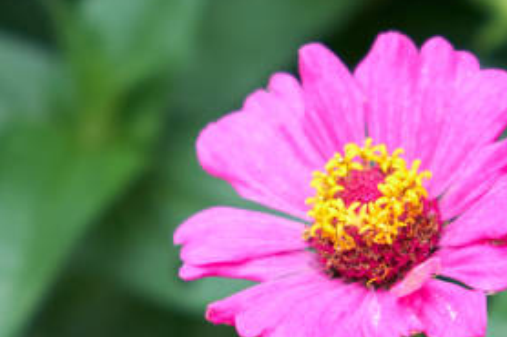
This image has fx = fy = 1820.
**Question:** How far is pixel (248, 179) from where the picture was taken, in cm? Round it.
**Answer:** 28 cm, roughly.

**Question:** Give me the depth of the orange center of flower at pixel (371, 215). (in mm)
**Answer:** Somewhere near 278 mm.

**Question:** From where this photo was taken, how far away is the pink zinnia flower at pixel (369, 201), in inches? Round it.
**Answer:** 11 in, roughly.

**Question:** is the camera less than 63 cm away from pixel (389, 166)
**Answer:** yes

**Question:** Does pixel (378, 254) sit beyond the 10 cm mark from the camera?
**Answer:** yes

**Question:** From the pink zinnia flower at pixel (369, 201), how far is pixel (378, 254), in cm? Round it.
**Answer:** Straight line: 1 cm.

